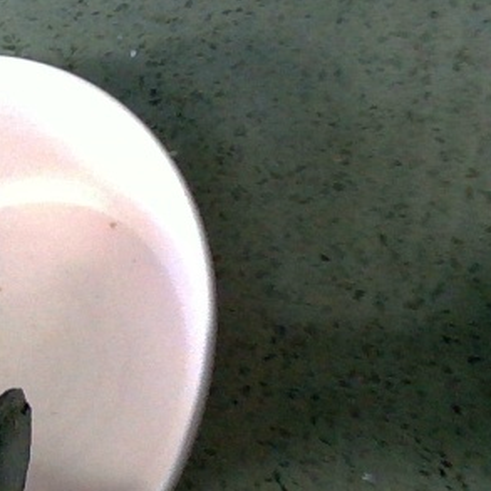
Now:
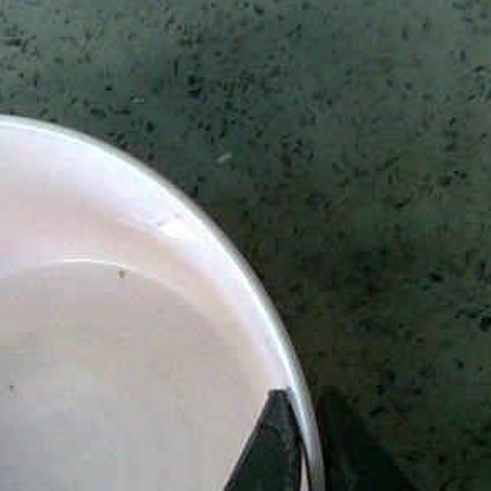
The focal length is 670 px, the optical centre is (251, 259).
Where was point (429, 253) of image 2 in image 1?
[321, 239]
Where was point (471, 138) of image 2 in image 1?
[361, 157]
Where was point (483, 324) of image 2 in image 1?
[356, 295]
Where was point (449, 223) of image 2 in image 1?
[339, 218]
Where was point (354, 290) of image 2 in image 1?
[261, 263]
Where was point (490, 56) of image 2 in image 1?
[382, 99]
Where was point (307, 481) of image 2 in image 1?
on the gripper
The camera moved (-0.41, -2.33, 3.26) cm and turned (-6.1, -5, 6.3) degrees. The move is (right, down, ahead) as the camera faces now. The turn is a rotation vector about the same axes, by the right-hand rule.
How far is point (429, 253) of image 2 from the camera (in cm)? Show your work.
In image 1: (321, 239)
Lens distortion: small
With the camera's turn undone = (321, 239) rotated by (6.1, 5, -6.3) degrees = (375, 155)
Parallax in y = 155 - 253 = -98 px
Pixels from centre = 155 - 259 = -104 px
Depth = (focal length · move down - pixels from centre · move ahead) / parallax = (670 · (-2.33) - (-104) · 3.26) / (-98) = (-1561.1 - (-339.04)) / (-98) = -1222.06 / (-98) = 12.5 cm
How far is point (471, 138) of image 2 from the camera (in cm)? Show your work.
In image 1: (361, 157)
Lens distortion: small
With the camera's turn undone = (361, 157) rotated by (6.1, 5, -6.3) degrees = (409, 65)
Parallax in y = 65 - 138 = -73 px
Pixels from centre = 65 - 259 = -194 px
Depth = (focal length · move down - pixels from centre · move ahead) / parallax = (670 · (-2.33) - (-194) · 3.26) / (-73) = (-1561.1 - (-632.44)) / (-73) = -928.66 / (-73) = 12.7 cm
